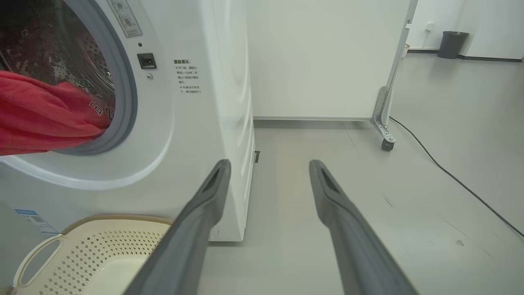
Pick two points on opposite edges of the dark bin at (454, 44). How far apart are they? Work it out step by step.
True span ~ 27.6 cm
Edge pixels: (441, 41), (462, 47)
Span in pixels = sqrt((462 - 441)**2 + (47 - 41)**2) = 22 px
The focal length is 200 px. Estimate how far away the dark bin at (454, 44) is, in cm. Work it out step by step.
Depth = focal length * true span / span in pixels = 200 * 27.6 / 22 = 250.9 cm
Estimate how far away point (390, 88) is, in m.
0.822
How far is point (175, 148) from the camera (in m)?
0.340
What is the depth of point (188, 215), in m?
0.075
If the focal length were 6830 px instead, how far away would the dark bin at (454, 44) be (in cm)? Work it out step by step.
Depth = focal length * true span / span in pixels = 6830 * 27.6 / 22 = 8568.5 cm
